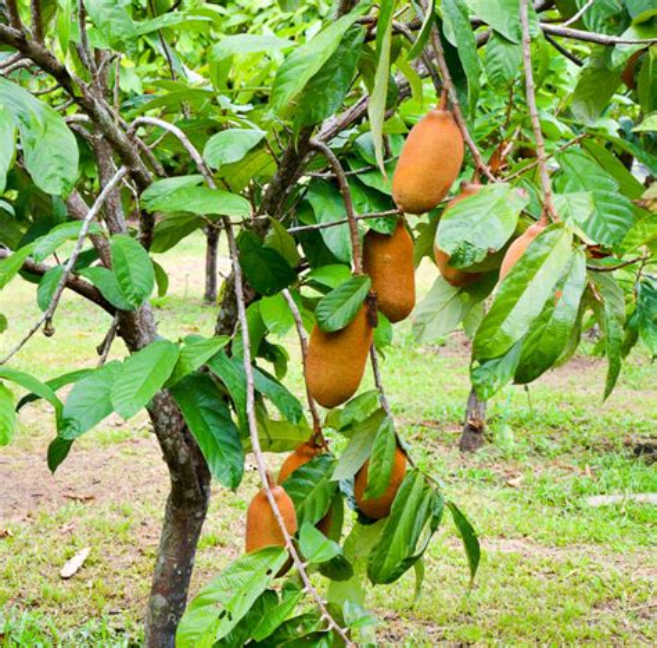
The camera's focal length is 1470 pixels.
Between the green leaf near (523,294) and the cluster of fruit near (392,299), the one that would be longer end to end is the cluster of fruit.
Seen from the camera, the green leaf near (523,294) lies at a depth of 2.09 metres.
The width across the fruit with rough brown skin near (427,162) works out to 0.10 metres.
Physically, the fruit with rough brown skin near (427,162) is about 0.18 metres in length.
